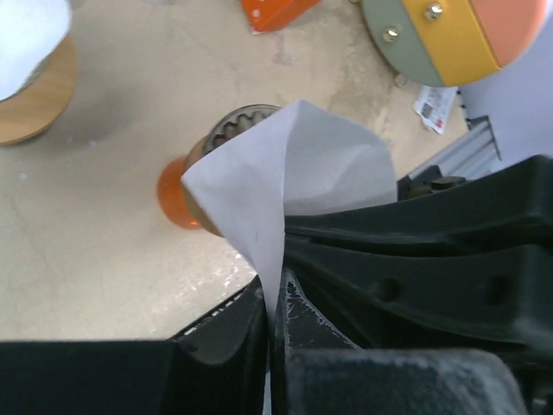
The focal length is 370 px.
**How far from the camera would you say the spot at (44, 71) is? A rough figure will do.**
About 10 in.

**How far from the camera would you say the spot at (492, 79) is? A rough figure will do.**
About 27 in.

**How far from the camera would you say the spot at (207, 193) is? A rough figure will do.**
About 6 in.

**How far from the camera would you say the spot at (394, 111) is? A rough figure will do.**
About 24 in.

